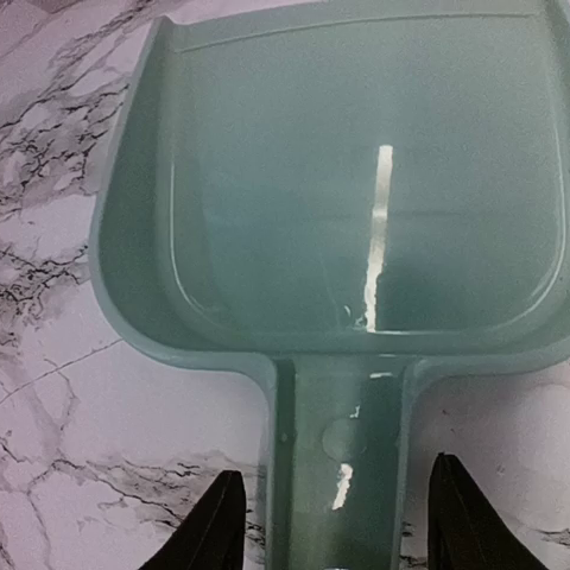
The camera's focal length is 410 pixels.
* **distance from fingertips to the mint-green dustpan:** 7.8 cm
